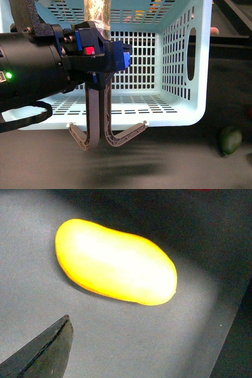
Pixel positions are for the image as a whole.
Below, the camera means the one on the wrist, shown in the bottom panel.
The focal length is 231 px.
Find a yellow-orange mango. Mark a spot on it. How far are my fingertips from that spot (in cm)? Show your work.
Where the fingertips would meet: at (162, 321), depth ≈ 10.0 cm
Yellow-orange mango: at (115, 262), depth ≈ 19.4 cm
Forward = object depth - fingertip depth = 19.4 - 10.0 = 9.4 cm
Right of the fingertips ≈ -3.2 cm
Down from the fingertips ≈ -2.8 cm
Straight-line distance = √(forward² + right² + down²) = √(9.4² + (-3.2)² + (-2.8)²) = 10.3 cm
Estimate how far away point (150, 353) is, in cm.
25.3
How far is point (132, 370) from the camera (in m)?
0.25
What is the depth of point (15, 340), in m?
0.21
